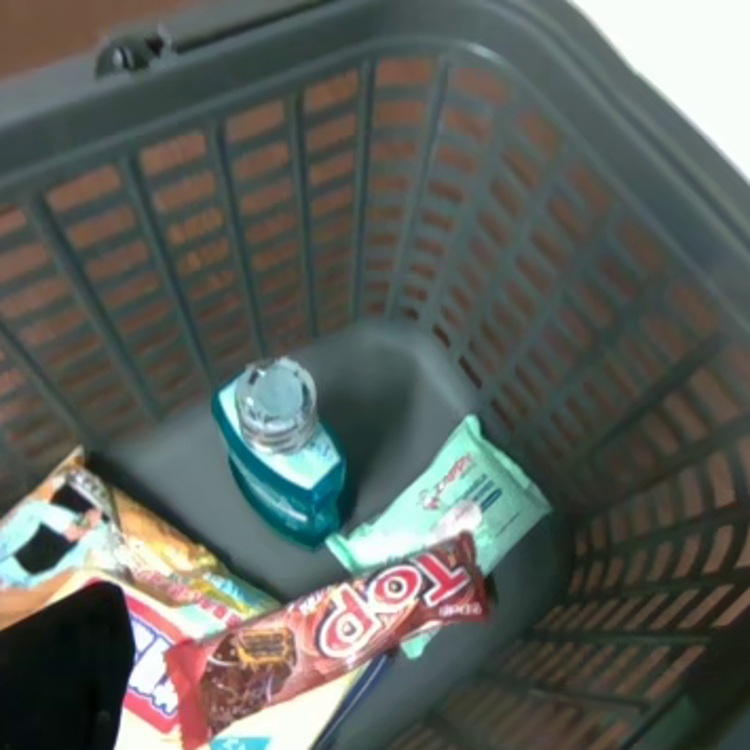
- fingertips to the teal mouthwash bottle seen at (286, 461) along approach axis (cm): 18.3
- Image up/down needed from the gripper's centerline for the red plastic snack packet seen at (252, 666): down
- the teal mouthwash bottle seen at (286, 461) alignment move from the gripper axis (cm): left: 7.2 and down: 9.2
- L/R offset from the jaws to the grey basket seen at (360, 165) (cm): left: 4.7
